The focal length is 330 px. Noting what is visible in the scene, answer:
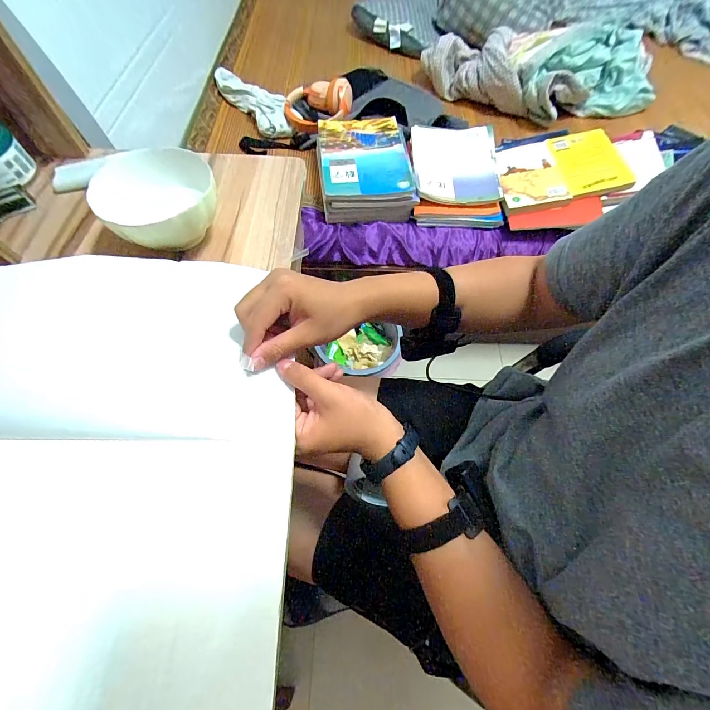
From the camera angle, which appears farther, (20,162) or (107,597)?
(20,162)

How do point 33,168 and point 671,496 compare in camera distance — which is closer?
point 671,496

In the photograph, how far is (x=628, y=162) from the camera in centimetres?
80.1

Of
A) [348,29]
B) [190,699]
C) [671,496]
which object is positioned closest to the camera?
[671,496]

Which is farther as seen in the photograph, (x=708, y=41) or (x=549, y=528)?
(x=708, y=41)

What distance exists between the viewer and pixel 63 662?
0.777 ft

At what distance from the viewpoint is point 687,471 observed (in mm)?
192

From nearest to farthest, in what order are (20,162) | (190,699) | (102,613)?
(190,699) < (102,613) < (20,162)

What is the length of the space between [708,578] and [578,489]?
102 mm

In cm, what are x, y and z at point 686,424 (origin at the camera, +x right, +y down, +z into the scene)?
(20.3, 4.3, 20.0)

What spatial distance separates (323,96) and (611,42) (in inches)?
39.40

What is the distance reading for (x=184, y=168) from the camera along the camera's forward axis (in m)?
0.394

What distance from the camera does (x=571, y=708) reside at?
0.217m

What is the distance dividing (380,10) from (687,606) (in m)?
1.687

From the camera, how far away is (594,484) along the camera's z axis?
0.251 metres

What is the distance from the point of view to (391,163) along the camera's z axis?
83.0 centimetres

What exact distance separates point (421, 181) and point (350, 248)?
257mm

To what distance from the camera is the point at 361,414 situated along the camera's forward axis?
0.994ft

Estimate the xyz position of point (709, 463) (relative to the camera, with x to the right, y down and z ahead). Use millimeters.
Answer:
(199, 61, 182)

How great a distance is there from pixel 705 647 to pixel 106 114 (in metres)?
1.489

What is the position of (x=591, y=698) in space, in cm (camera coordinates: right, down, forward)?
(15.1, 22.0, 20.8)

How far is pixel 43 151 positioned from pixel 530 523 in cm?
77.1

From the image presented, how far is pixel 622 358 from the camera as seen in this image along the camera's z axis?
0.257 meters
